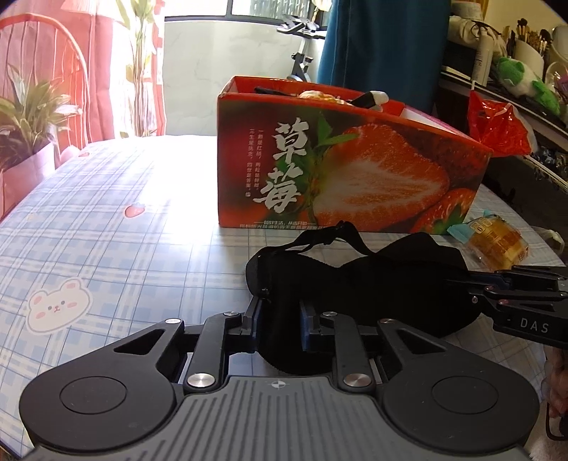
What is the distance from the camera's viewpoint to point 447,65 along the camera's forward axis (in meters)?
0.53

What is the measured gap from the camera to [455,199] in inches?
10.41

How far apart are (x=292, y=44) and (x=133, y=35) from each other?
1646 mm

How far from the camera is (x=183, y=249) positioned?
0.23 metres

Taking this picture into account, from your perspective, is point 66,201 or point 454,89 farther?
point 454,89

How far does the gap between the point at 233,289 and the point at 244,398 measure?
151 millimetres

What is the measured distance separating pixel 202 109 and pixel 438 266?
81.79 inches

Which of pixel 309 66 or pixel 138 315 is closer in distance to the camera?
pixel 138 315

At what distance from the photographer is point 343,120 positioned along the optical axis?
0.20 metres

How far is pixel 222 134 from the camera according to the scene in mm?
200

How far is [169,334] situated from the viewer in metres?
0.08

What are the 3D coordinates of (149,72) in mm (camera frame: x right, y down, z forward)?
(-443, -570, 695)

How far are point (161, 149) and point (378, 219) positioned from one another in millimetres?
376

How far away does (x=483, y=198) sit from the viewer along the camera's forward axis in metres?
0.44

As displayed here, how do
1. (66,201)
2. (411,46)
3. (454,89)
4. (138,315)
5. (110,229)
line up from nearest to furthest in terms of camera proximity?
(138,315)
(110,229)
(66,201)
(411,46)
(454,89)

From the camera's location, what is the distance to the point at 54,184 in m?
0.30

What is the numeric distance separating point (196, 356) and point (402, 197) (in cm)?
25.3

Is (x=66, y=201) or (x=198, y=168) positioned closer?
(x=66, y=201)

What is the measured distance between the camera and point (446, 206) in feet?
0.89

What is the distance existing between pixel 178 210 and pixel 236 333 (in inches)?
8.57

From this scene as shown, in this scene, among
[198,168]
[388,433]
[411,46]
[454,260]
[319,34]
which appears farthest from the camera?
[319,34]

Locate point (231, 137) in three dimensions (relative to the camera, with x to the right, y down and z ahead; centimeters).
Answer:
(-3.9, -8.3, 20.2)

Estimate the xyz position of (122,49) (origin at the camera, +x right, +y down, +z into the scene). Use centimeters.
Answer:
(-42.7, -51.8, 48.7)
